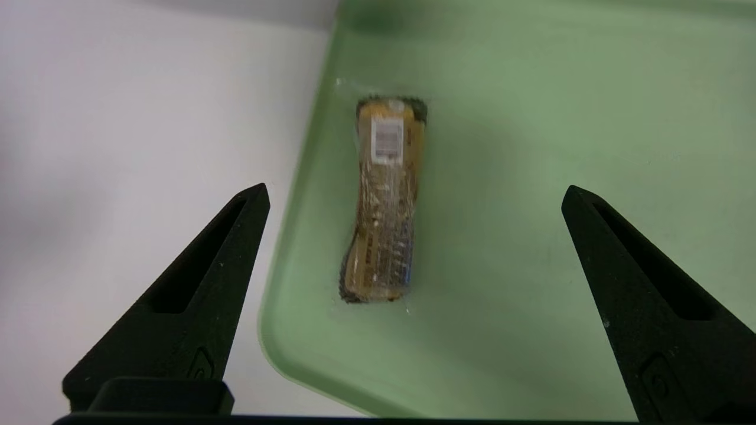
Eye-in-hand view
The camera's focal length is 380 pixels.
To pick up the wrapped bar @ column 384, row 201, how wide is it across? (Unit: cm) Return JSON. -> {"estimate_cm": 3.1}
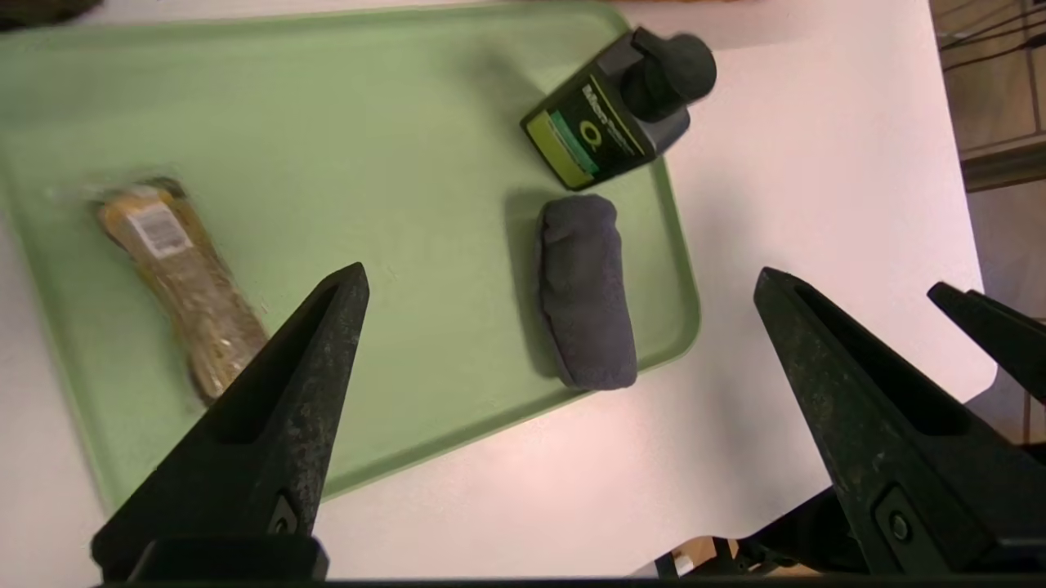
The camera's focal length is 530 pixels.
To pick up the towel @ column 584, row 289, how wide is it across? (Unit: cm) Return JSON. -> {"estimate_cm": 5.6}
